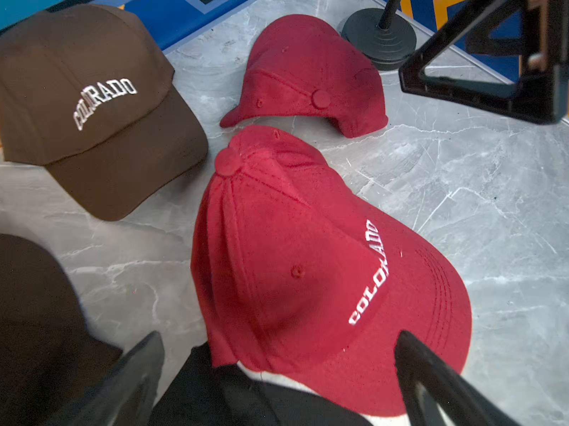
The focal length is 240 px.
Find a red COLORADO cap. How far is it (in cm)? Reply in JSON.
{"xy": [308, 74], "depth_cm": 20.8}
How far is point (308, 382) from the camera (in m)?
0.191
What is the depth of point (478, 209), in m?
0.287
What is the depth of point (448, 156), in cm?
31.2
